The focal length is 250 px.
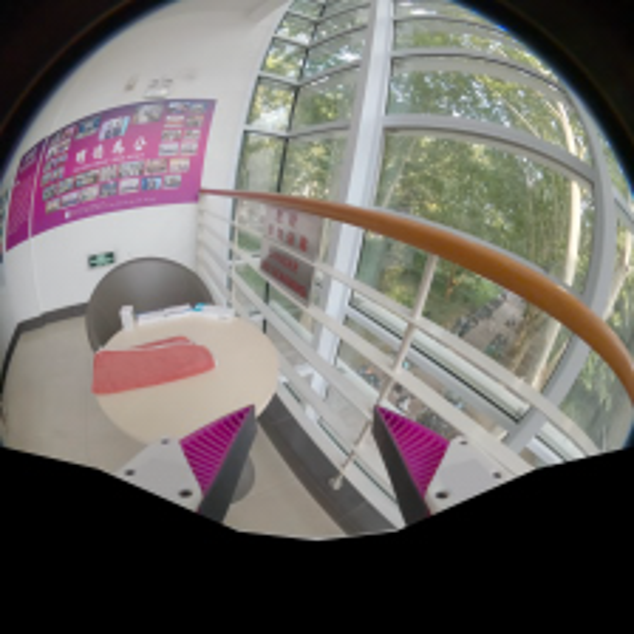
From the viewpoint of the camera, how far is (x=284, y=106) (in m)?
2.089

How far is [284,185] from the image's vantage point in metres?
2.652

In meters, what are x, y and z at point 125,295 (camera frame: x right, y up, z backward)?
(-1.111, 0.118, -1.111)

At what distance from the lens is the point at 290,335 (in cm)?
99.2

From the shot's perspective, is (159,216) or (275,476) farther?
(159,216)

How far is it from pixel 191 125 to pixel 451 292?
2747 millimetres

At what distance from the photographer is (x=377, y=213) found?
0.544 m

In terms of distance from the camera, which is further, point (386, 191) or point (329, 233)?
point (329, 233)

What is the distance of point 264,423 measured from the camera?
1.479 meters

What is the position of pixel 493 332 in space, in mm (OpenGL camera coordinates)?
(1074, -100, -1225)

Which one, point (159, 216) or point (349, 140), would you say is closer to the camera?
point (349, 140)

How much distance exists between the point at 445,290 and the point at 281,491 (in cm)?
151.3

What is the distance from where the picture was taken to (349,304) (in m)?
2.180

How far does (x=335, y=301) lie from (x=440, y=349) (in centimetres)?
91.1

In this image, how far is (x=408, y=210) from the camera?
61.47 inches

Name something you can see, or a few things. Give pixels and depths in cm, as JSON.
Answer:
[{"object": "round beige table", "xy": [227, 397], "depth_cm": 55.5}, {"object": "orange wooden handrail", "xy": [425, 241], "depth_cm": 44.5}, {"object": "grey chair", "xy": [142, 292], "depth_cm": 119.4}, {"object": "pink towel", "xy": [148, 366], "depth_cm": 54.5}]

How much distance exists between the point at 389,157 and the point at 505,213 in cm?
95.2

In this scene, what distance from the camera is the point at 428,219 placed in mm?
1466
